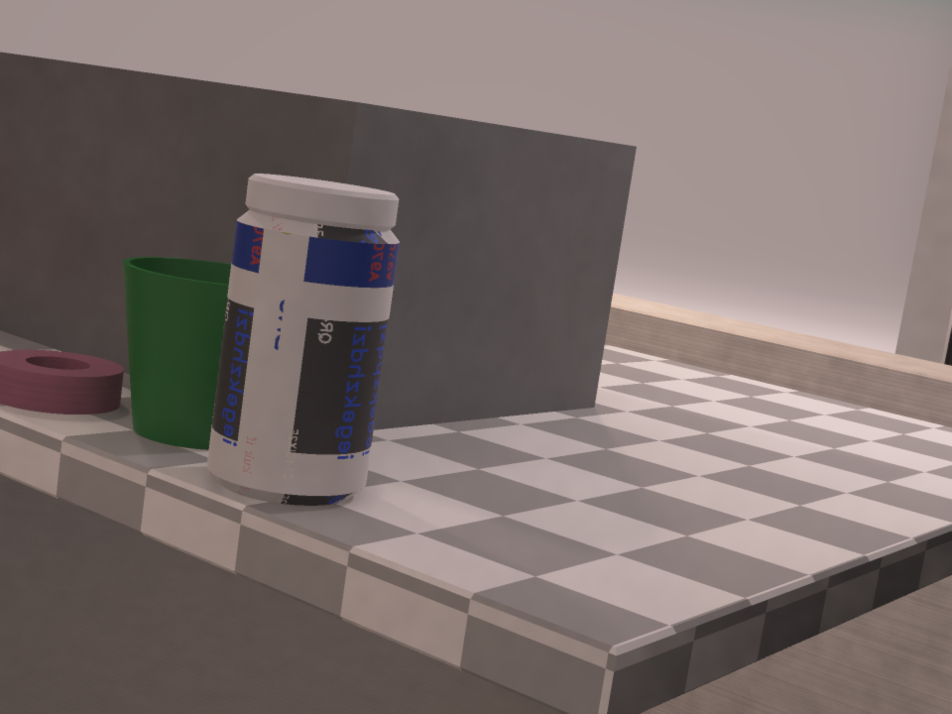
pixel (78, 681) camera distance - 232.3 centimeters
larger camera distance pixel (93, 395) or pixel (613, 361) - Pixel (613, 361)
the jar at pixel (303, 340) distance from pixel (327, 477) - 5.9 centimeters
depth to the jar at pixel (303, 340) - 59.4 centimeters
camera range to pixel (309, 450) - 60.3 centimeters
pixel (405, 140) camera range - 75.2 centimeters
pixel (544, 360) depth - 89.4 centimeters
